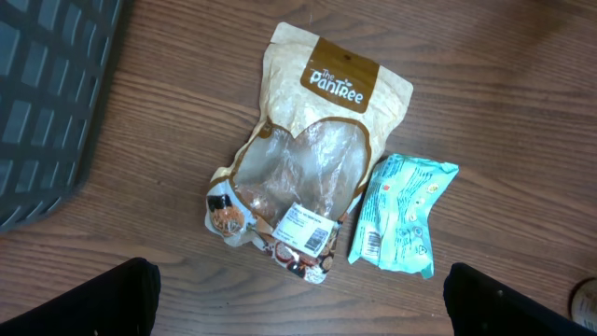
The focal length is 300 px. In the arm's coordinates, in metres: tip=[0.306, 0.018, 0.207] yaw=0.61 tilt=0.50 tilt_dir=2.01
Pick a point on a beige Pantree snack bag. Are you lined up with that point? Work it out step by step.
Beige Pantree snack bag: at (283, 196)
Where the gripper would land: (279, 213)
Offset right in the picture ~ 0.004 m
Offset up in the picture ~ 0.016 m
Picture right, in the arm's axes = (cos(yaw), sin(yaw)) = (cos(0.61), sin(0.61)) = (0.820, 0.573)
Picture up, in the arm's axes = (-sin(yaw), cos(yaw)) = (-0.573, 0.820)
Move = offset right * picture right + offset up * picture up = 0.004 * (0.820, 0.573) + 0.016 * (-0.573, 0.820) = (-0.006, 0.015) m
Target = tip + move = (0.306, 0.018) + (-0.006, 0.015) = (0.300, 0.033) m
Length of the move = sqrt((-0.006)**2 + 0.015**2) = 0.016 m
Lined up (within 0.02 m)? 0.016 < 0.02, so yes
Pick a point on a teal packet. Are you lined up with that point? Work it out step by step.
Teal packet: at (411, 180)
Where the gripper would land: (279, 213)
Offset right in the picture ~ 0.125 m
Offset up in the picture ~ 0.031 m
Picture right, in the arm's axes = (cos(yaw), sin(yaw)) = (cos(0.61), sin(0.61)) = (0.820, 0.573)
Picture up, in the arm's axes = (-sin(yaw), cos(yaw)) = (-0.573, 0.820)
Move = offset right * picture right + offset up * picture up = 0.125 * (0.820, 0.573) + 0.031 * (-0.573, 0.820) = (0.085, 0.097) m
Target = tip + move = (0.306, 0.018) + (0.085, 0.097) = (0.391, 0.115) m
Length of the move = sqrt(0.085**2 + 0.097**2) = 0.129 m
Lined up (within 0.02 m)? 0.129 >= 0.02, so no
